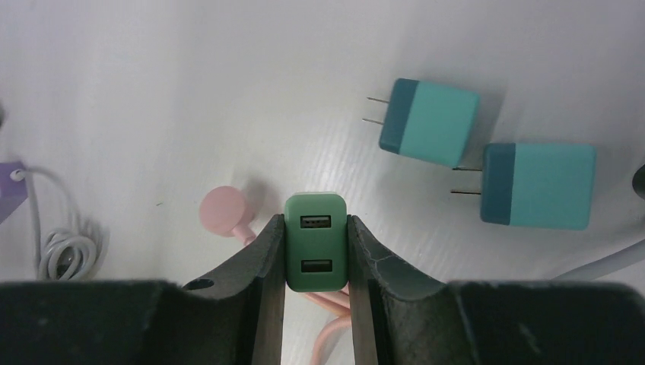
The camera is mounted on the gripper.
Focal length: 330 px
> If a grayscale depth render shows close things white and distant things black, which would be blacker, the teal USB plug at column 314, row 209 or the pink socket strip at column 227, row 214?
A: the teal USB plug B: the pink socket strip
B: the pink socket strip
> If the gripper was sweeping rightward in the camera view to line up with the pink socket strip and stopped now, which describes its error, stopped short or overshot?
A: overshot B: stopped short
A: overshot
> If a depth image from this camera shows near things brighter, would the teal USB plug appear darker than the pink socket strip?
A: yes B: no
B: no
